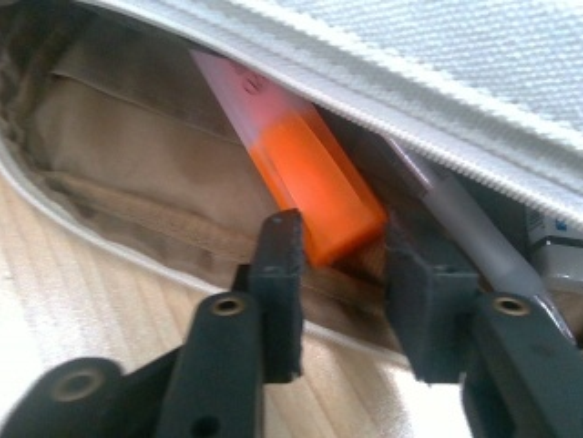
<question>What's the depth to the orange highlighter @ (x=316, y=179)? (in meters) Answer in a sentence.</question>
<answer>The estimated depth of the orange highlighter @ (x=316, y=179) from the camera is 0.096 m.</answer>
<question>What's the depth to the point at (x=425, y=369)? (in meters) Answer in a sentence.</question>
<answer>The estimated depth of the point at (x=425, y=369) from the camera is 0.075 m.</answer>
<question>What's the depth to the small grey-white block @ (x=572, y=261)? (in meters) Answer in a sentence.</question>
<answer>The estimated depth of the small grey-white block @ (x=572, y=261) from the camera is 0.108 m.</answer>
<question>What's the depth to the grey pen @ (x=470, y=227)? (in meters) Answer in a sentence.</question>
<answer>The estimated depth of the grey pen @ (x=470, y=227) from the camera is 0.113 m.</answer>
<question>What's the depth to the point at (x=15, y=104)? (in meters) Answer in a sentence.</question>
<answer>The estimated depth of the point at (x=15, y=104) from the camera is 0.138 m.</answer>
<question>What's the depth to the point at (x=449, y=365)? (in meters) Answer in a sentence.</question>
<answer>The estimated depth of the point at (x=449, y=365) from the camera is 0.074 m.</answer>
